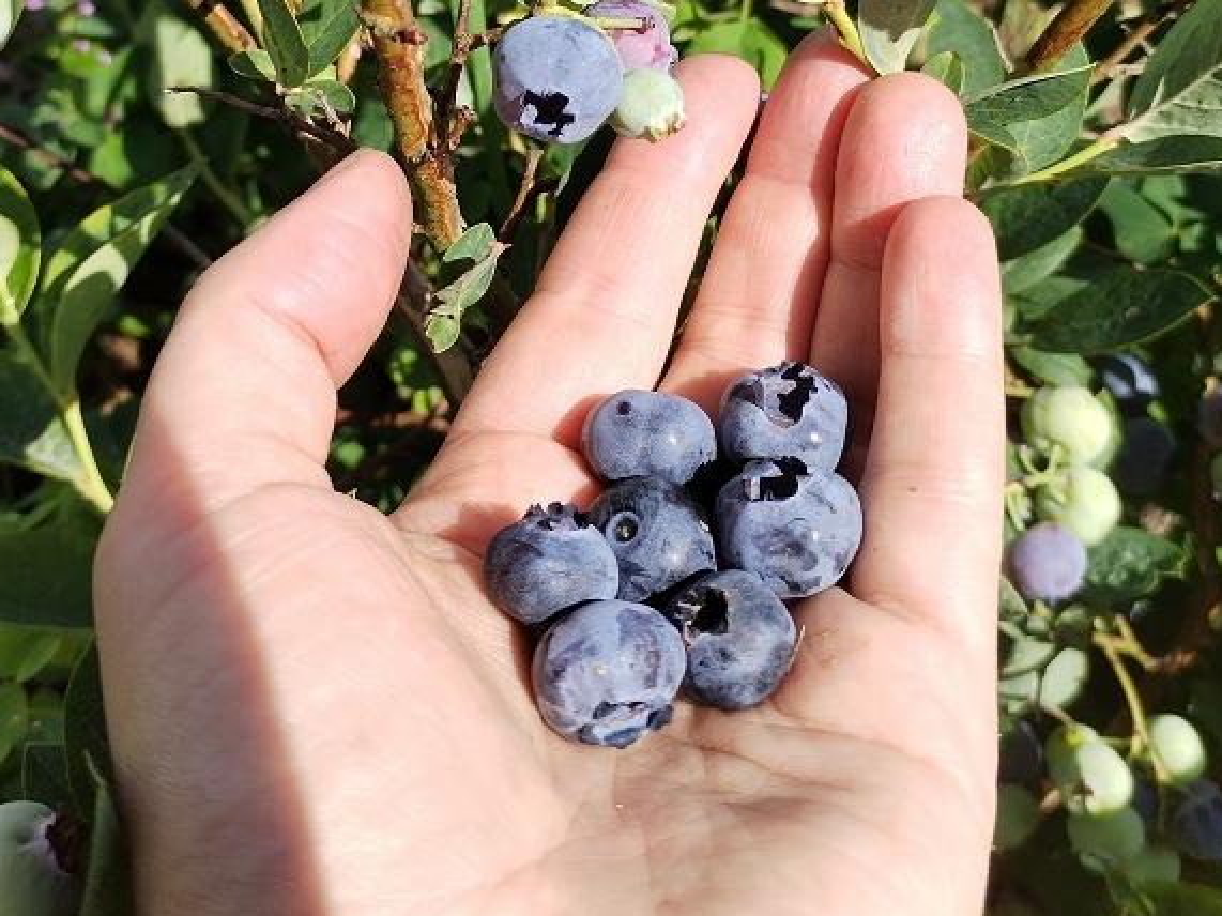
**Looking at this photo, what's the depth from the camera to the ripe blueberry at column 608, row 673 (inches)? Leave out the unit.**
8.6

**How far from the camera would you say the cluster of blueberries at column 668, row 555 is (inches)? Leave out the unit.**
9.3

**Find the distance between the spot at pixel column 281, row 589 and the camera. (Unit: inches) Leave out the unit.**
8.2

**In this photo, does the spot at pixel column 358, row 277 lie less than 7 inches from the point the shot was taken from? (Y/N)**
N

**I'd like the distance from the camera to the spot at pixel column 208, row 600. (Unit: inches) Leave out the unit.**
8.1

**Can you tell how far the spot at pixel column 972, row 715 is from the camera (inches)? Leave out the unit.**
9.2

